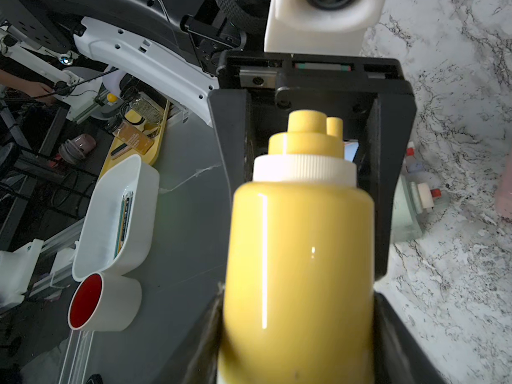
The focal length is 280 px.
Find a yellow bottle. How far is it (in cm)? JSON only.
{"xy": [295, 356], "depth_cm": 7.5}
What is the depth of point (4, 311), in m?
0.701
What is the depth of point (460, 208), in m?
0.348
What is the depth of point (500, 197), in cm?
27.2
